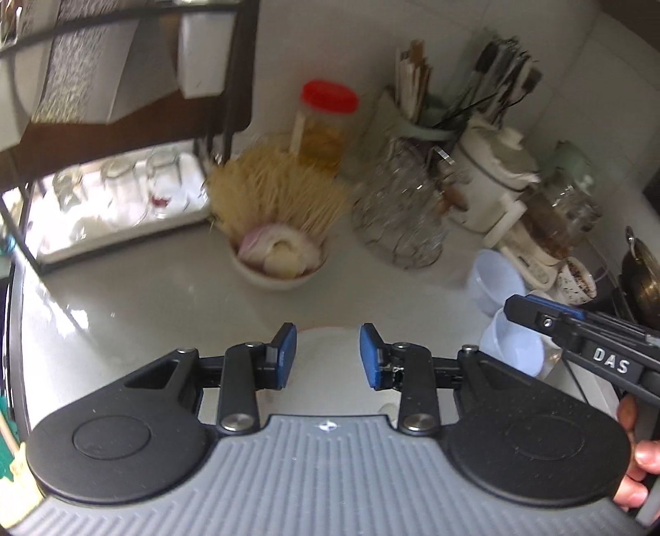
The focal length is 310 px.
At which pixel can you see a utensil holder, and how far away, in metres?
(417, 120), 0.509 metres

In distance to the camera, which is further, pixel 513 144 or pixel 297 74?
pixel 513 144

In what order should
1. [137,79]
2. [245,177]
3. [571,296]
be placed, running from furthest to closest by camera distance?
[571,296]
[245,177]
[137,79]

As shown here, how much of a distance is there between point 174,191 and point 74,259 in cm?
17.2

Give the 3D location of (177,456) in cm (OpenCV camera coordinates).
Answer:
(-2.9, 3.8, 4.5)

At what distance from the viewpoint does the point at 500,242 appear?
0.559 metres

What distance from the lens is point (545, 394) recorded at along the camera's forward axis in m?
0.061

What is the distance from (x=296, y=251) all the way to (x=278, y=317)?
0.098m

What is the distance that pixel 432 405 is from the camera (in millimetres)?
66

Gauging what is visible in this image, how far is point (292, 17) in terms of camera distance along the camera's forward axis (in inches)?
14.02

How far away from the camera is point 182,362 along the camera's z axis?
0.085 meters

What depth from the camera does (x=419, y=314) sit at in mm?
428

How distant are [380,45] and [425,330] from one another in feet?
1.597

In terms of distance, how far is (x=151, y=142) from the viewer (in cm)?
34.0

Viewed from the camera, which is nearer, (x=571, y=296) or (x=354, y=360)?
(x=354, y=360)

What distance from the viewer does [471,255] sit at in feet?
1.816

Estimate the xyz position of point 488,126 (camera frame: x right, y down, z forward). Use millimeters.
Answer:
(337, -281, 555)

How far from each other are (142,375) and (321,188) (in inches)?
12.95
